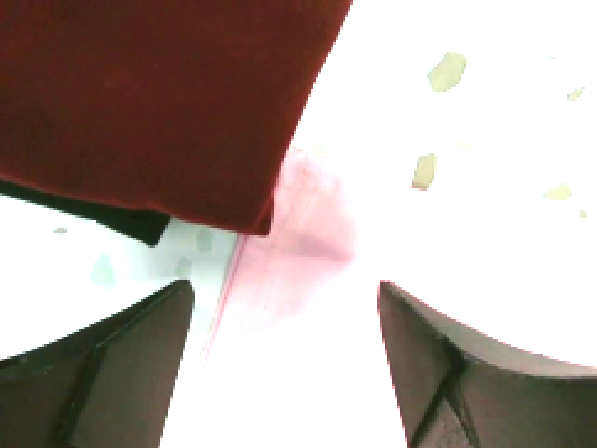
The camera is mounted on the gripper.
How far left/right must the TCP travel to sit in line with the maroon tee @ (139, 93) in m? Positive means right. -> -0.030
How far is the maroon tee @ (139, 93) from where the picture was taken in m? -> 0.084
